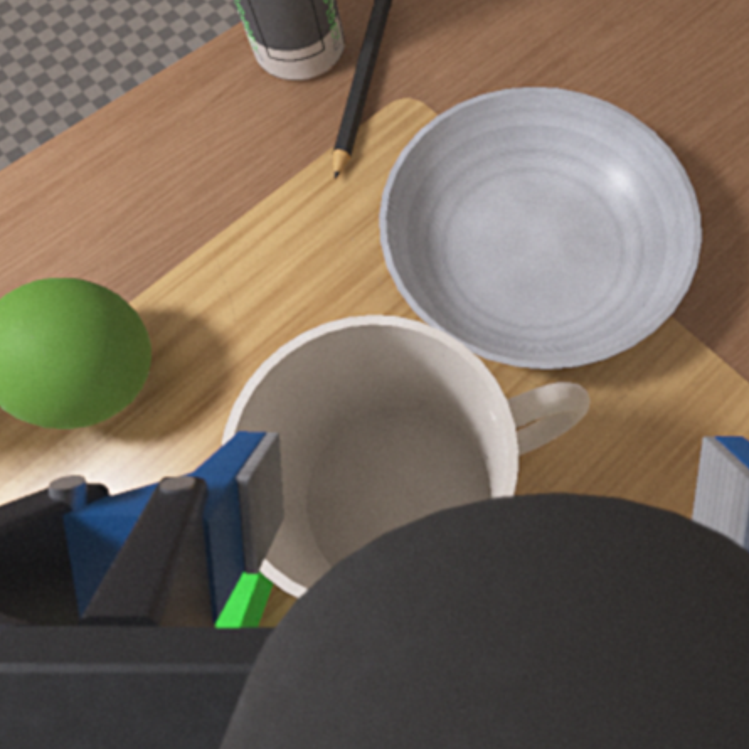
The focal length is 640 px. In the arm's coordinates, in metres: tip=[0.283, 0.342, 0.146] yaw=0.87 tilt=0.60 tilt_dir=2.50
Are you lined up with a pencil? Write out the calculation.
Pencil: at (362, 76)
Spot straight below the gripper: (473, 538)
Gap right in the picture ≈ -0.061 m
Gap up in the picture ≈ 0.249 m
Picture right, in the arm's axes = (cos(yaw), sin(yaw)) = (cos(0.87), sin(0.87)) = (0.645, 0.764)
Picture up, in the arm's axes = (-sin(yaw), cos(yaw)) = (-0.764, 0.645)
Move = gap right · picture right + gap up · picture up = -0.061 · (0.645, 0.764) + 0.249 · (-0.764, 0.645) = (-0.230, 0.114) m
Goal = tip + move = (0.283, 0.342) + (-0.230, 0.114) = (0.053, 0.456) m
Length of the move = √((-0.230)² + 0.114²) = 0.257 m
Lined up (within 0.02 m)? 0.257 ≥ 0.02, so no
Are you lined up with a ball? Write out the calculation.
Ball: at (63, 352)
Spot straight below the gripper: (473, 538)
Gap right in the picture ≈ -0.163 m
Gap up in the picture ≈ 0.066 m
Picture right, in the arm's axes = (cos(yaw), sin(yaw)) = (cos(0.87), sin(0.87)) = (0.645, 0.764)
Picture up, in the arm's axes = (-sin(yaw), cos(yaw)) = (-0.764, 0.645)
Move = gap right · picture right + gap up · picture up = -0.163 · (0.645, 0.764) + 0.066 · (-0.764, 0.645) = (-0.156, -0.082) m
Goal = tip + move = (0.283, 0.342) + (-0.156, -0.082) = (0.127, 0.260) m
Length of the move = √((-0.156)² + (-0.082)²) = 0.176 m
Lined up (within 0.02 m)? 0.176 ≥ 0.02, so no
